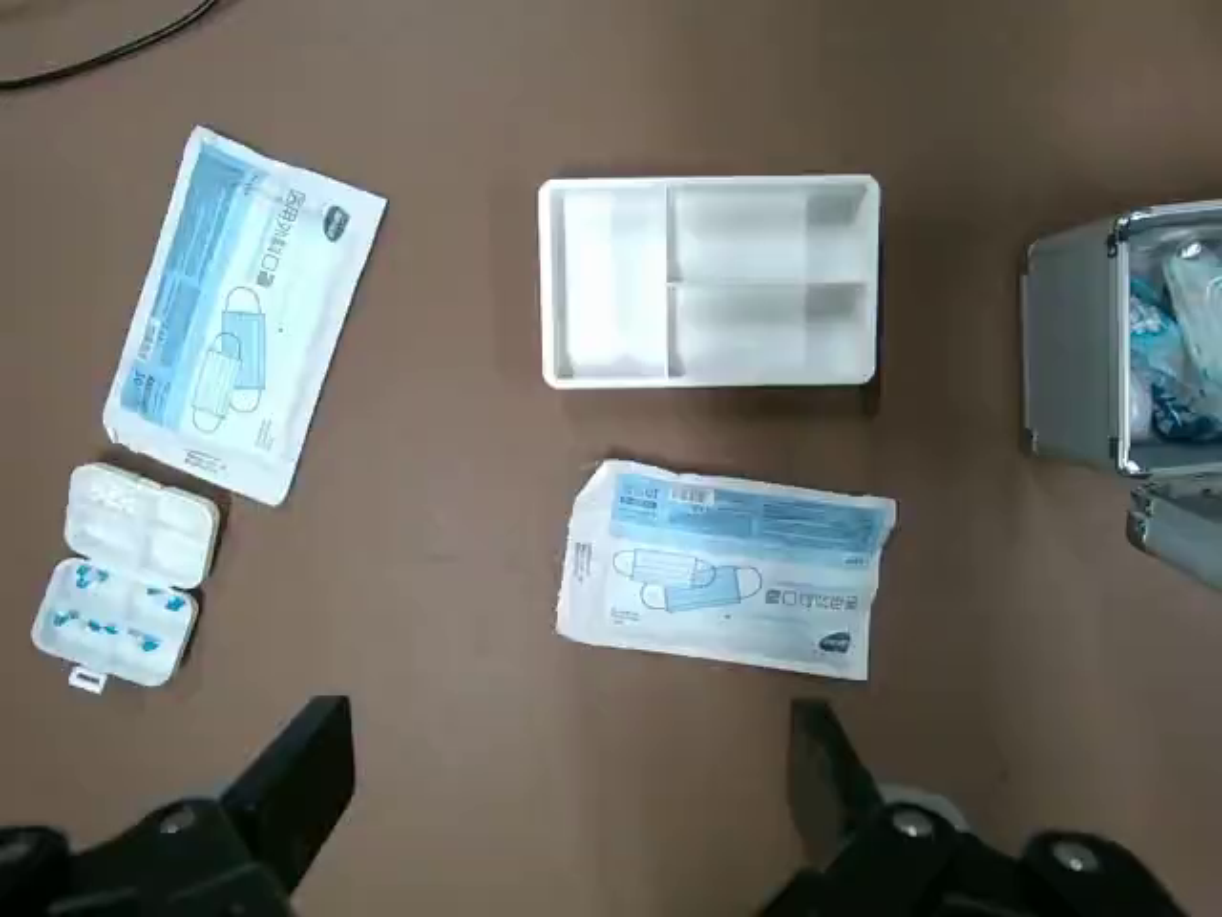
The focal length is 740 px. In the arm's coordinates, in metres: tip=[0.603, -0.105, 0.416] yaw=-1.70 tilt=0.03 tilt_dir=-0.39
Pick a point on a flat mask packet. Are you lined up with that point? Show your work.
Flat mask packet: pixel (726, 564)
Where the gripper would land: (608, 485)
Error right in the picture ~ 0.089 m
Error up in the picture ~ -0.061 m
Picture right, in the arm's axes = (cos(yaw), sin(yaw)) = (cos(-1.70), sin(-1.70)) = (-0.129, -0.992)
Picture up, in the arm's axes = (-sin(yaw), cos(yaw)) = (0.992, -0.129)
Move = error right * picture right + error up * picture up = 0.089 * (-0.129, -0.992) + (-0.061) * (0.992, -0.129) = (-0.072, -0.080) m
Goal = tip + move = (0.603, -0.105) + (-0.072, -0.080) = (0.531, -0.185) m
Length of the move = sqrt((-0.072)**2 + (-0.080)**2) = 0.108 m
Lined up (within 0.02 m)? 0.108 >= 0.02, so no
